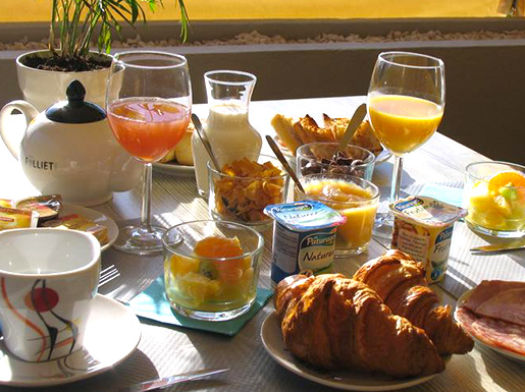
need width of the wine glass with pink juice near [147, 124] roughly 7.5 cm
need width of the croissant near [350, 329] roughly 6.8 cm
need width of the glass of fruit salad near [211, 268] roughly 8.6 cm
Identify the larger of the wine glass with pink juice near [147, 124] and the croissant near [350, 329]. It's the wine glass with pink juice.
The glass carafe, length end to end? around 13.9 cm
